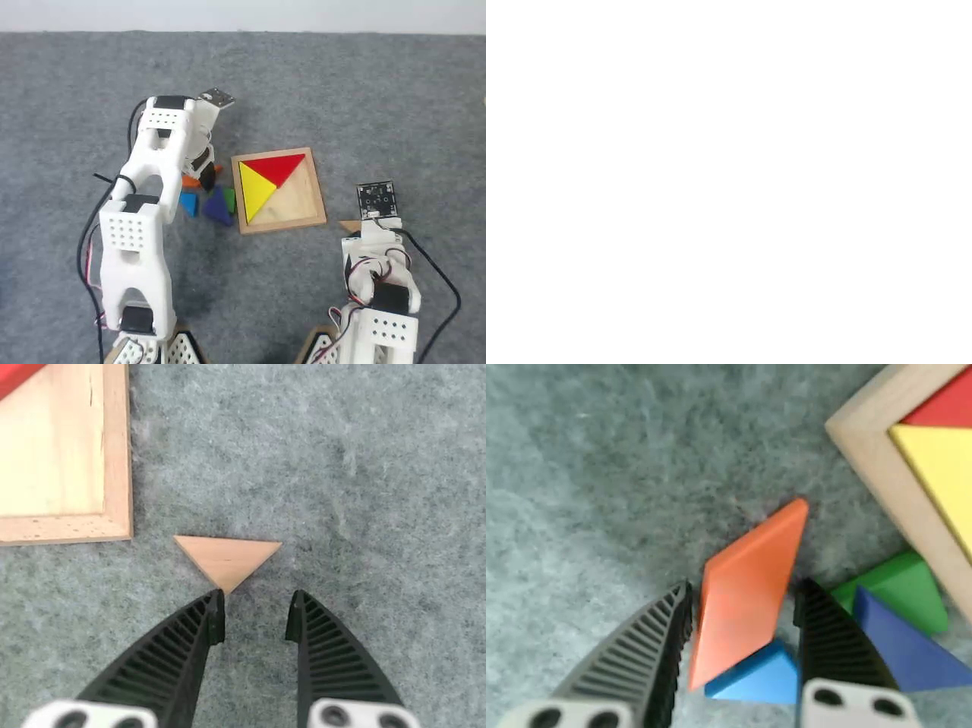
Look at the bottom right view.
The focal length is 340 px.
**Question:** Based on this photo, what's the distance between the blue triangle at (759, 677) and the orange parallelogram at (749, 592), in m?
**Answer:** 0.038 metres

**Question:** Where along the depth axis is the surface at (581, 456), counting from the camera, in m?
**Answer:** 0.092 metres

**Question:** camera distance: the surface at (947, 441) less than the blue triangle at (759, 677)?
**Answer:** Yes

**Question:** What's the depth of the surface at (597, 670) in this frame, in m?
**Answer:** 0.083 metres

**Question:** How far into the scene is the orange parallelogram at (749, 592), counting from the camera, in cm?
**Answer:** 10.6 centimetres

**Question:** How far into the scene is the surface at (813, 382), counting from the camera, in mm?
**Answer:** 86 millimetres

